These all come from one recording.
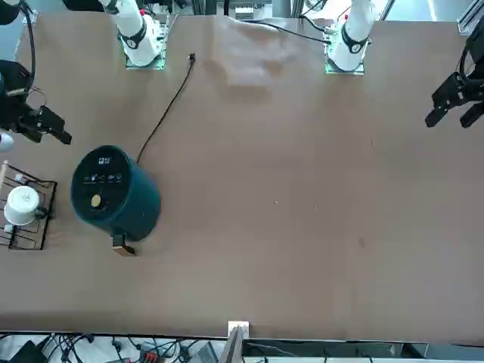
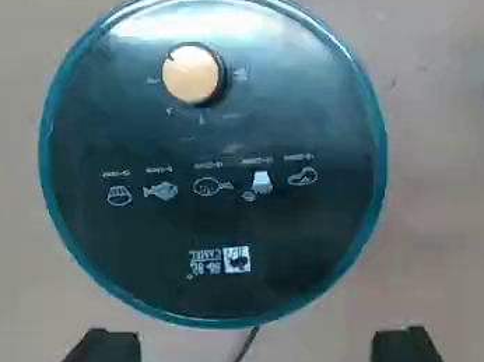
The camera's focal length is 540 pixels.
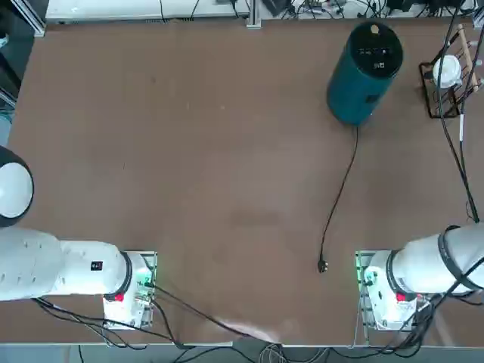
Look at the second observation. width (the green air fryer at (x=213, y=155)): 21 cm
